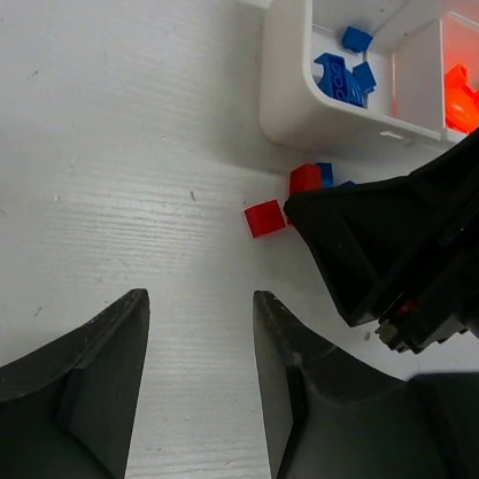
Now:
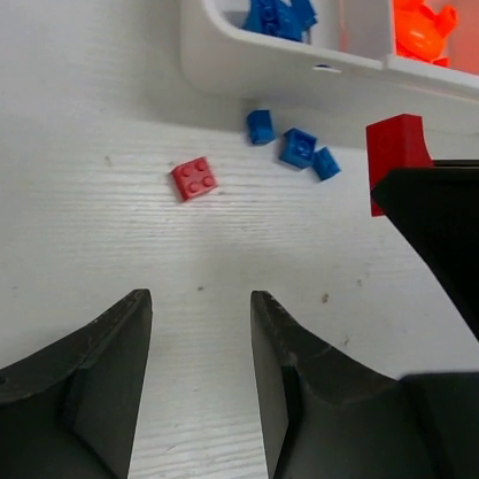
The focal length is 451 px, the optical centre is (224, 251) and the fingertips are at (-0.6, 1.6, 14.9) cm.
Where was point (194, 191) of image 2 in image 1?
[265, 229]
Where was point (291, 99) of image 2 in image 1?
[349, 156]
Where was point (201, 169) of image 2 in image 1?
[273, 210]
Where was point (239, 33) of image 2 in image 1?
[322, 97]
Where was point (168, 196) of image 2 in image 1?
[239, 232]
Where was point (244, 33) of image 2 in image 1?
[325, 97]
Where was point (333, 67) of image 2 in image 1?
[396, 133]
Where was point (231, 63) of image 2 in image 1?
[308, 121]
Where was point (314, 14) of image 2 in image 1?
[374, 84]
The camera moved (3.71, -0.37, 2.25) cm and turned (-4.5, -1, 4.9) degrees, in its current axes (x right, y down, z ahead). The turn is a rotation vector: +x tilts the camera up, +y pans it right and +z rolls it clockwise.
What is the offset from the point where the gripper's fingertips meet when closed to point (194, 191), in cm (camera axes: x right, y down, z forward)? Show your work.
Same point in image 1: (265, 229)
Lens distortion: small
Without the rotation = (265, 229) rotated by (4.5, 1, -4.9) degrees = (270, 189)
Disparity in x = 270 - 194 = 76 px
Pixels from centre = 270 - 224 = 46 px
Depth = (focal length * move right - pixels from centre * move ahead) / disparity = (451 * 3.71 - 46 * 2.25) / 76 = (1673.21 - 103.5) / 76 = 1569.71 / 76 = 20.7 cm
Right of the camera = (x - centre x) * depth / focal length = (194 - 224) * 20.7 / 451 = -1.4 cm
Down from the camera = (y - centre y) * depth / focal length = (191 - 251) * 20.7 / 451 = -2.8 cm
Offset = (right, down, depth) - fingertips = (-1.4, -2.8, 20.7) - (-0.6, 1.6, 14.9) = (-0.8, -4.4, 5.8) cm
Is that point where the fingertips would close? no
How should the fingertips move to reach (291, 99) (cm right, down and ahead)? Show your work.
Same point in image 1: (349, 156)
Lens distortion: small
Without the rotation = (349, 156) rotated by (4.5, 1, -4.9) degrees = (350, 107)
Disparity in x = 350 - 291 = 59 px
Pixels from centre = 350 - 224 = 126 px
Depth = (focal length * move right - pixels from centre * move ahead) / disparity = (451 * 3.71 - 126 * 2.25) / 59 = (1673.21 - 283.5) / 59 = 1389.71 / 59 = 23.6 cm
Right of the camera = (x - centre x) * depth / focal length = (291 - 224) * 23.6 / 451 = 3.5 cm
Down from the camera = (y - centre y) * depth / focal length = (99 - 251) * 23.6 / 451 = -8.0 cm
Offset = (right, down, depth) - fingertips = (3.5, -8.0, 23.6) - (-0.6, 1.6, 14.9) = (4.1, -9.6, 8.7) cm
Is that point where the fingertips would close? no
